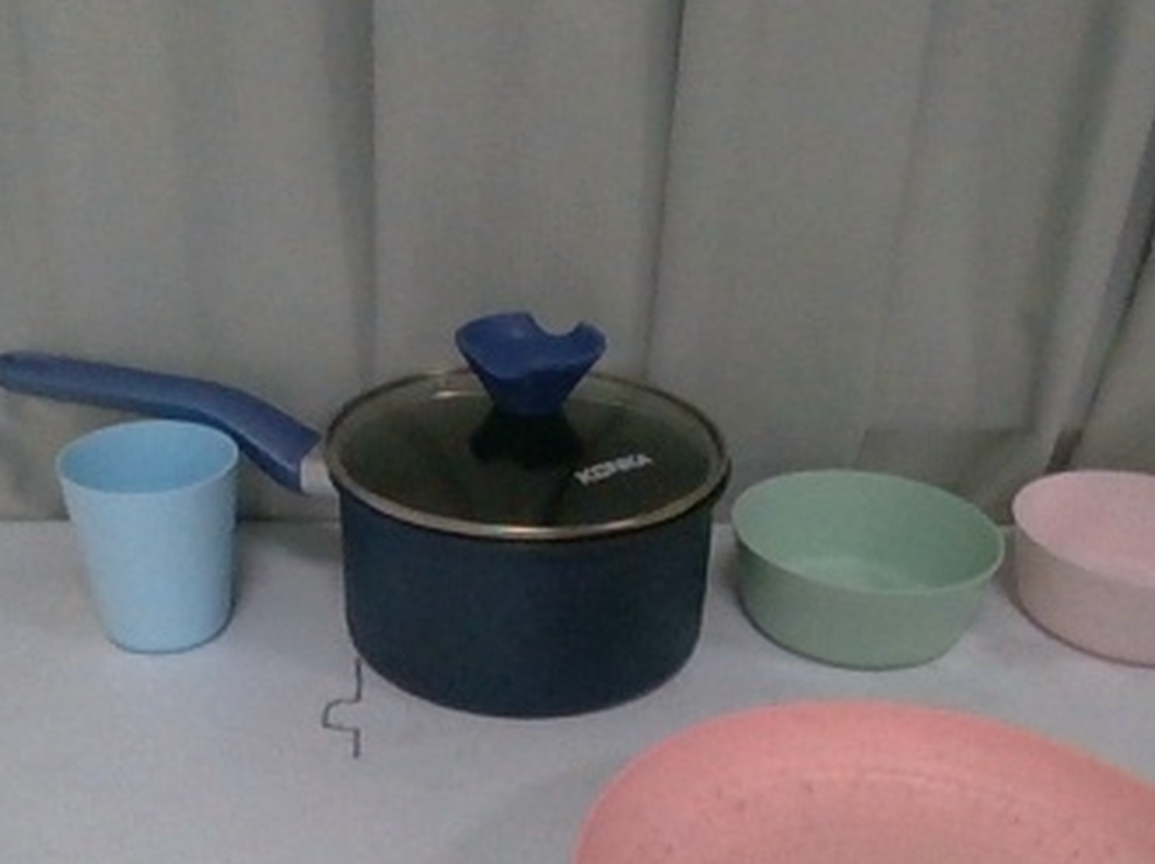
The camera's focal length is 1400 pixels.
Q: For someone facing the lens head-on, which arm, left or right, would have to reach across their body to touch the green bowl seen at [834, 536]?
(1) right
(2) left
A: (1)
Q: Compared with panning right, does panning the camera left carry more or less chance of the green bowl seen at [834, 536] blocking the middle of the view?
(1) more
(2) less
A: (2)
